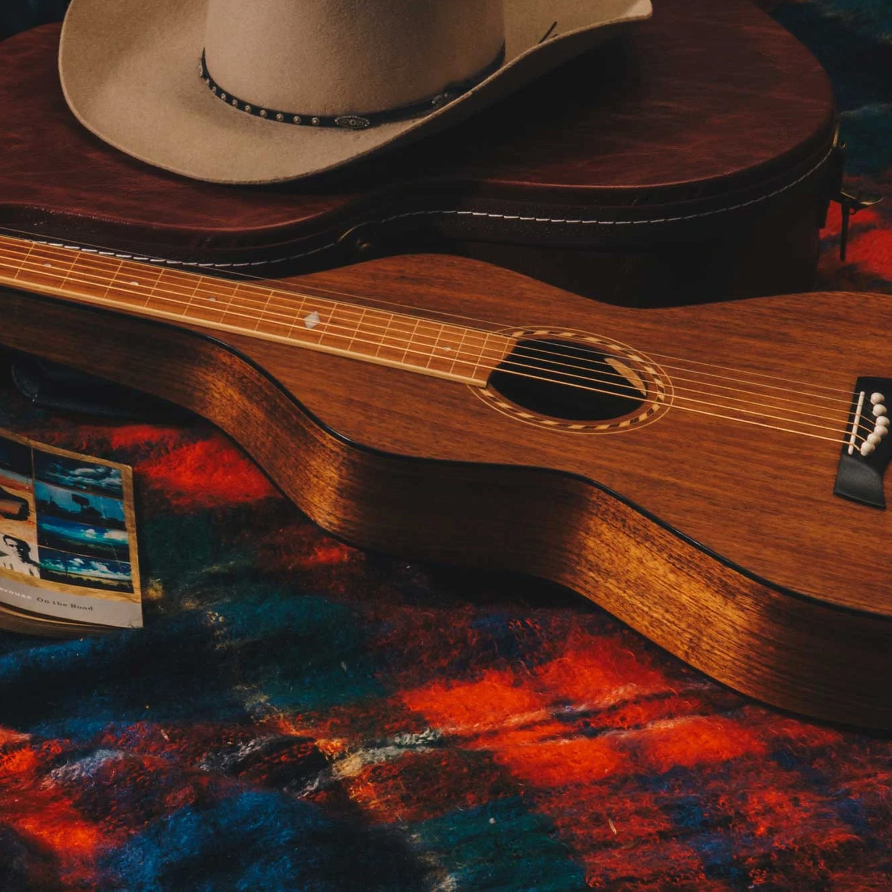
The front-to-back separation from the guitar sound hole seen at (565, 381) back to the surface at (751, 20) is 24.3 cm.
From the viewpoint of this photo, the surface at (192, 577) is 94.8 cm away.
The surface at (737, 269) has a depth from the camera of 101.7 cm.
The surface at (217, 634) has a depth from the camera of 90.6 cm.
